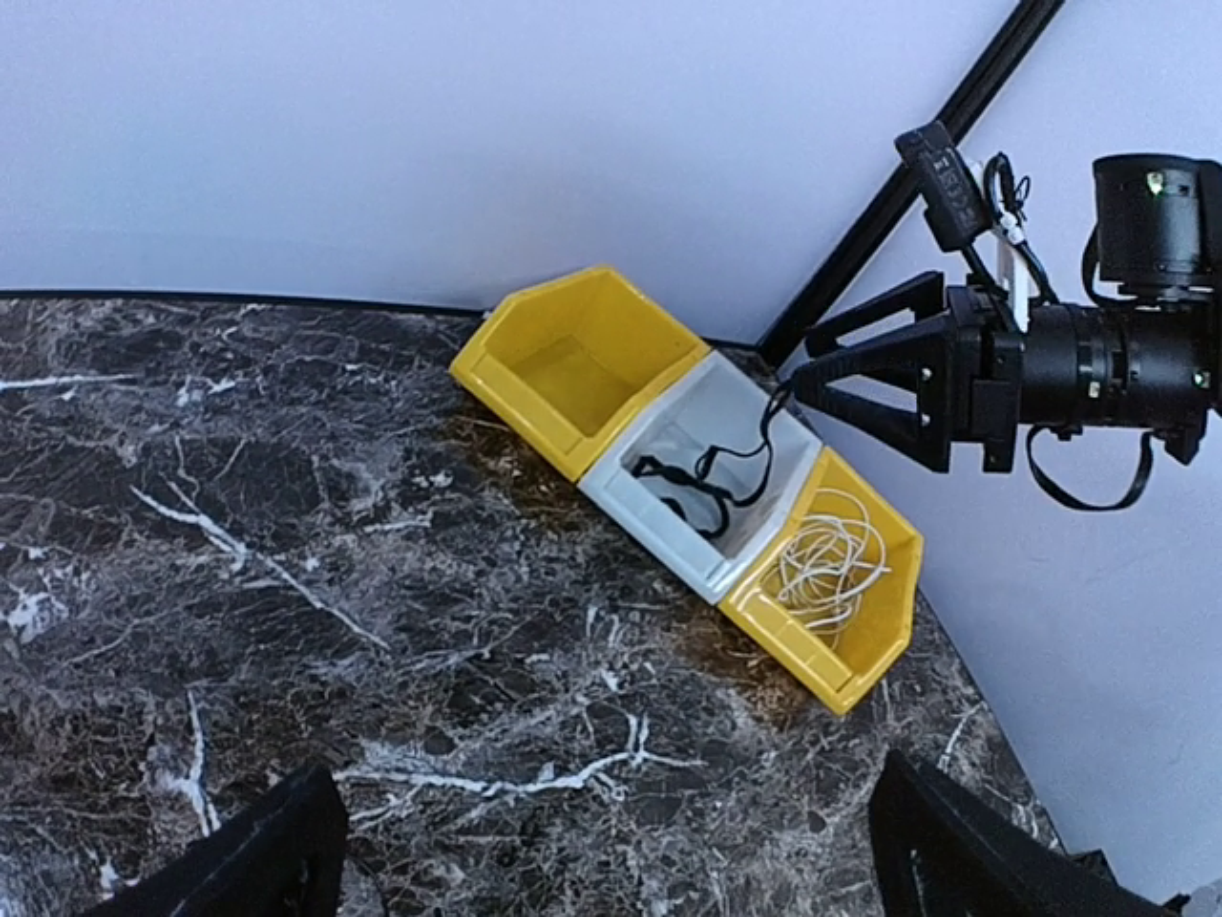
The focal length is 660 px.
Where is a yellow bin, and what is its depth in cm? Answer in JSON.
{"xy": [575, 352], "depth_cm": 57.3}
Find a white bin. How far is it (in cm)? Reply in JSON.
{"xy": [715, 405], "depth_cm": 54.5}
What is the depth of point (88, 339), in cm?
33.9
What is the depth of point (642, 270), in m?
0.633
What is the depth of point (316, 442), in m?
0.385
